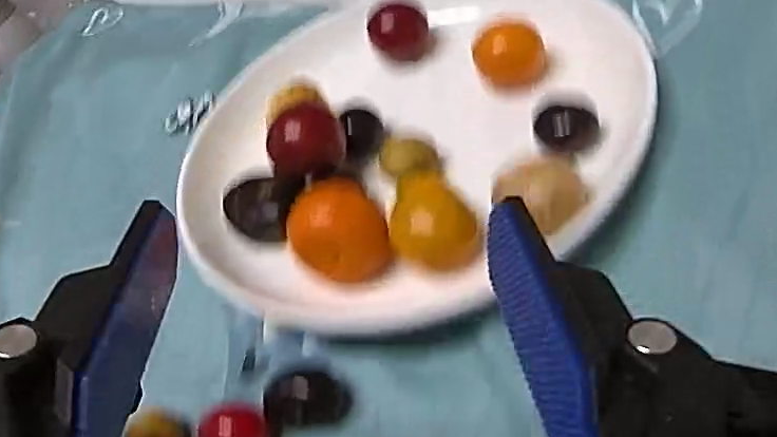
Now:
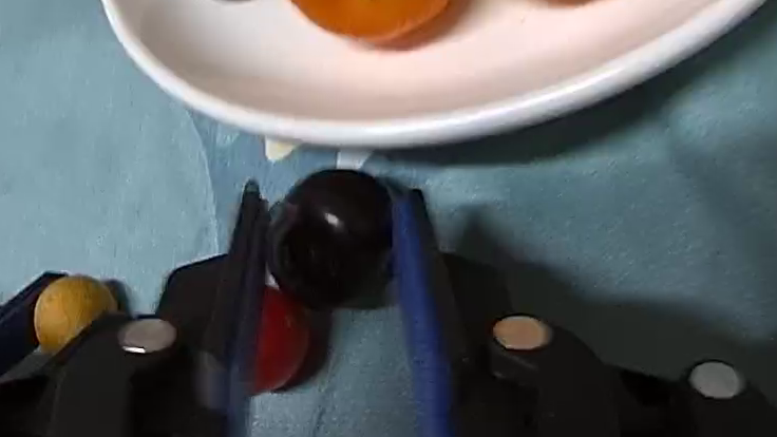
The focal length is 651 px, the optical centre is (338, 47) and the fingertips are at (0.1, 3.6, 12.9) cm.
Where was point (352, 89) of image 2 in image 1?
[317, 305]
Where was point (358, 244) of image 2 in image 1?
[313, 407]
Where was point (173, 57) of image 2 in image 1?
[219, 270]
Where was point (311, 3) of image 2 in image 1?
[304, 258]
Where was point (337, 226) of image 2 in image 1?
[305, 399]
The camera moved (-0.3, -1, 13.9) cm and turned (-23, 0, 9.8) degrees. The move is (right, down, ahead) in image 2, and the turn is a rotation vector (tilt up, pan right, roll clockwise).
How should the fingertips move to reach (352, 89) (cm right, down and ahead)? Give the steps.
In image 1: (317, 305)
Lens distortion: too large to triangulate
Depth ≈ 15.3 cm
Right of the camera = (x − centre x) × depth / focal length = (352 − 338) × 15.3 / 651 = 0.3 cm
Down from the camera = (y − centre y) × depth / focal length = (89 − 47) × 15.3 / 651 = 1.0 cm
From the fingertips = (right, down, depth) − fingertips = (0.3, 1.0, 15.3) − (0.1, 3.6, 12.9) = (0.2, -2.6, 2.4) cm
Between the fingers? no
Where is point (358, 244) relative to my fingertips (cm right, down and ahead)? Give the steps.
In image 1: (313, 407)
Lens distortion: too large to triangulate
Depth ≈ 12.1 cm
Right of the camera = (x − centre x) × depth / focal length = (358 − 338) × 12.1 / 651 = 0.4 cm
Down from the camera = (y − centre y) × depth / focal length = (244 − 47) × 12.1 / 651 = 3.7 cm
From the fingertips = (right, down, depth) − fingertips = (0.4, 3.7, 12.1) − (0.1, 3.6, 12.9) = (0.3, 0.1, -0.8) cm
Between the fingers? yes
